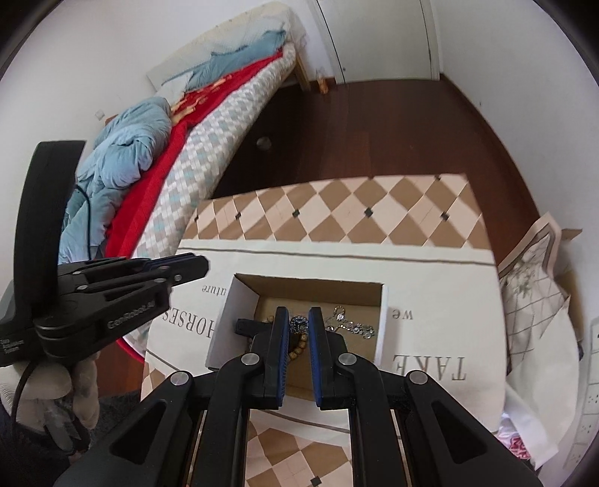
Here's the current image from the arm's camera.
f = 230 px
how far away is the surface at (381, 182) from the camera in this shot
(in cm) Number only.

35.6

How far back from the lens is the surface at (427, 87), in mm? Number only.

1235

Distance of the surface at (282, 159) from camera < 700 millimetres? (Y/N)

N.

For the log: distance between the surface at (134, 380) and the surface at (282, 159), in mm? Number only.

1482

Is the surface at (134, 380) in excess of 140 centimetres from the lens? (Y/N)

N.

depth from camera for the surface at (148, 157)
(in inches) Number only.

23.1

